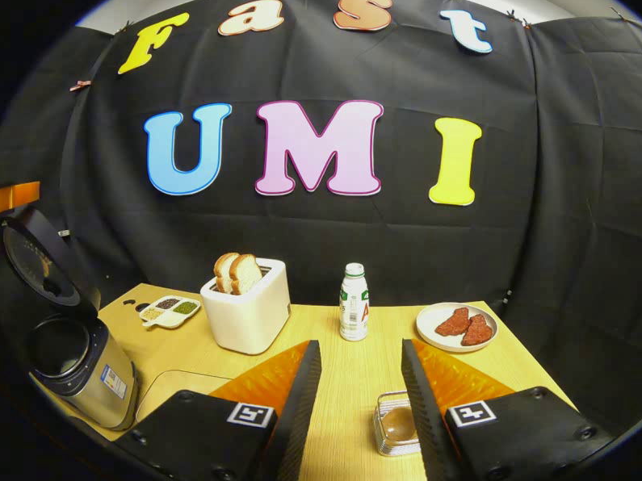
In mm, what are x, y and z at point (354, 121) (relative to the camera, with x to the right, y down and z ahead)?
(86, -393, 676)

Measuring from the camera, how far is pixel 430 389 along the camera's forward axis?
8.2 centimetres

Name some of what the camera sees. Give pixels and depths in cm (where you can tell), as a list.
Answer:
- table (343, 433)
- small wire holder (396, 428)
- bottle (353, 302): 53.2 cm
- toaster (245, 311): 47.1 cm
- plate (430, 323): 58.5 cm
- small tray (169, 311): 61.1 cm

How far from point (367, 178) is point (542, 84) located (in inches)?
36.74

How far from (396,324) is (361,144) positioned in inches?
22.68

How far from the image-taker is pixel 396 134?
0.684m

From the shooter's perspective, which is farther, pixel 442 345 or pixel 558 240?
pixel 558 240

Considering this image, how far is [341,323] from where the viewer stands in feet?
1.849

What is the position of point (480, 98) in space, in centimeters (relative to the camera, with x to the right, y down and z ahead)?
(53.0, -56.0, 63.8)

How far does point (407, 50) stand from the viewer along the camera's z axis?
600mm

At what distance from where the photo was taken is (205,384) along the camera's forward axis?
1.281ft

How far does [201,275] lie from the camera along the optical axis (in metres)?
0.800

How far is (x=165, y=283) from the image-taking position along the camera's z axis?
2.637 ft

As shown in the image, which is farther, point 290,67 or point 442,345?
point 290,67

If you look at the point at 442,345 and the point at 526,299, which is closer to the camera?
the point at 442,345

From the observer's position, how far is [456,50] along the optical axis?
0.588 m

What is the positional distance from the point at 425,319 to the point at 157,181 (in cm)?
92.3

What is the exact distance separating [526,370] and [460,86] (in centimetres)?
96.5
